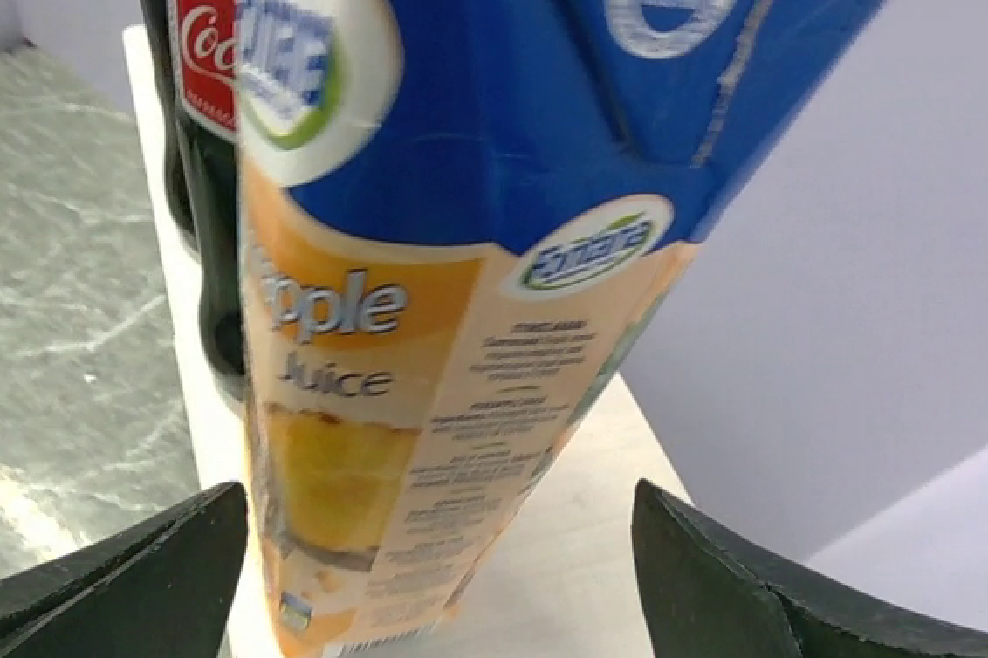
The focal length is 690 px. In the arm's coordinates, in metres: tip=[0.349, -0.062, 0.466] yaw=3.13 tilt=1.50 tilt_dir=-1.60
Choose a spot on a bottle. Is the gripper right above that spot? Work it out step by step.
Bottle: at (199, 25)
Going straight down, the gripper lands at: (435, 500)
Error right in the image ≈ -0.069 m
Error up in the image ≈ 0.098 m
Image right, in the arm's axes = (cos(yaw), sin(yaw)) = (cos(3.13), sin(3.13)) = (-1.000, 0.012)
Image up, in the arm's axes = (-sin(yaw), cos(yaw)) = (-0.012, -1.000)
Move = error right · image right + error up · image up = -0.069 · (-1.000, 0.012) + 0.098 · (-0.012, -1.000) = (0.068, -0.099) m
Goal = tip + move = (0.349, -0.062) + (0.068, -0.099) = (0.417, -0.161) m
Length of the move = √(0.068² + (-0.099)²) = 0.120 m
Lined up (within 0.02 m)? 0.120 ≥ 0.02, so no
